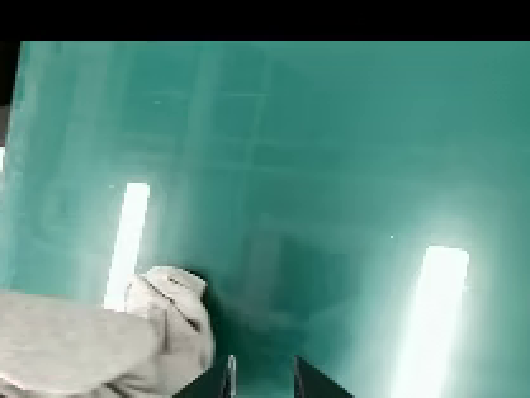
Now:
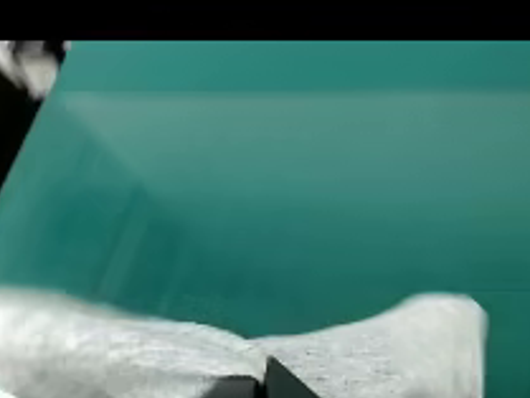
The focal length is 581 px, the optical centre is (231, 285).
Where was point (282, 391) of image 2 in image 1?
on the gripper
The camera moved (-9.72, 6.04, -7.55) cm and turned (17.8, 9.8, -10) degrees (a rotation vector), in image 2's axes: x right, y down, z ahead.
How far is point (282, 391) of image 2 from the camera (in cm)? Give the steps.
Same point in image 1: it moves with the camera, so can't triangulate
Depth ≈ 14.0 cm
